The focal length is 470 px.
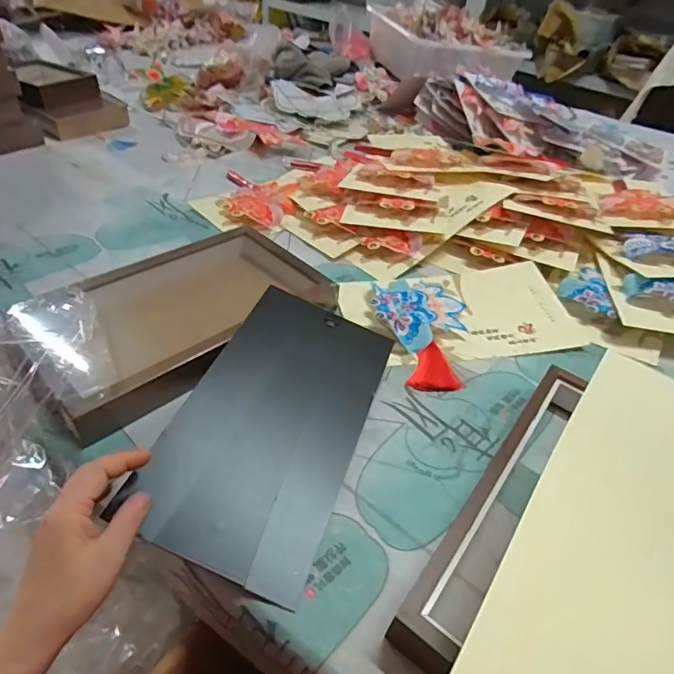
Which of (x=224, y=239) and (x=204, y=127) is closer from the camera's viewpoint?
(x=224, y=239)

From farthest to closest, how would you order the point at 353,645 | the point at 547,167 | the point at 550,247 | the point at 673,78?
the point at 673,78, the point at 547,167, the point at 550,247, the point at 353,645

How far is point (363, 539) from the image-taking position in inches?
16.48

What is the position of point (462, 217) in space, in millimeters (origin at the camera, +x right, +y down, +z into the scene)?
(210, -201, 792)

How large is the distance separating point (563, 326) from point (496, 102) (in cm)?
69.4

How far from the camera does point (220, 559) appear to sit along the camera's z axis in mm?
384

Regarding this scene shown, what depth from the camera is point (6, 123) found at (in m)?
0.932

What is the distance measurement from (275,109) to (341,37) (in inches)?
24.97

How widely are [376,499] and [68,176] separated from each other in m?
0.817

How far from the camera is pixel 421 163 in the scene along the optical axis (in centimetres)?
93.2

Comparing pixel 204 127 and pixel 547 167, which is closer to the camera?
pixel 547 167

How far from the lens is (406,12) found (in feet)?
5.300

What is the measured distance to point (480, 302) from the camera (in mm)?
700

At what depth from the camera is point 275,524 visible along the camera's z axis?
16.22 inches

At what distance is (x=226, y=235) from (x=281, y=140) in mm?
461

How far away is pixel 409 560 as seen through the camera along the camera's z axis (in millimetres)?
408

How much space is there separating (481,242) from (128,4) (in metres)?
1.849

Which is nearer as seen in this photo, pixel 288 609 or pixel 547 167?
pixel 288 609

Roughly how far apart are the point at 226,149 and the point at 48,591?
945 millimetres

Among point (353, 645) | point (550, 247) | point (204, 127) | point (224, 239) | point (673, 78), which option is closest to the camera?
point (353, 645)

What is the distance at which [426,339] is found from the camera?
0.615 metres

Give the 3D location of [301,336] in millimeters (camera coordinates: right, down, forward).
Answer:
(-42, -1, 558)

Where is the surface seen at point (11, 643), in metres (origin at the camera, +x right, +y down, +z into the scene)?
(-0.194, 0.183, 0.281)
